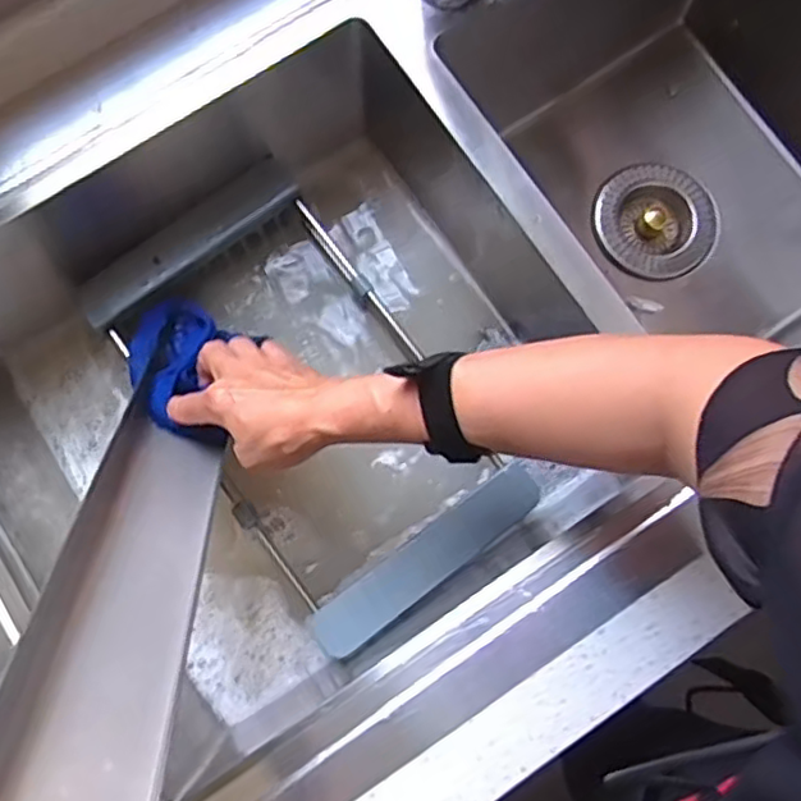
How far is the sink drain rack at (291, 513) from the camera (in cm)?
60.4
